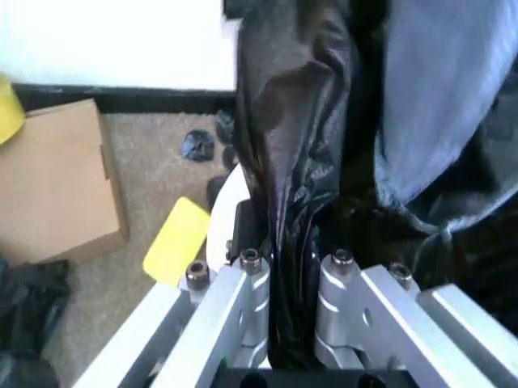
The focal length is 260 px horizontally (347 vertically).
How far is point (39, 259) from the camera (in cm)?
35.0
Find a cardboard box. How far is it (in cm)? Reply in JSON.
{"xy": [61, 212], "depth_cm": 37.5}
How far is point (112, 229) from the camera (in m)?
0.38
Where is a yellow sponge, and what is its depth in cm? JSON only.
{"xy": [176, 244], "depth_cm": 42.6}
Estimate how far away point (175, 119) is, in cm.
51.5
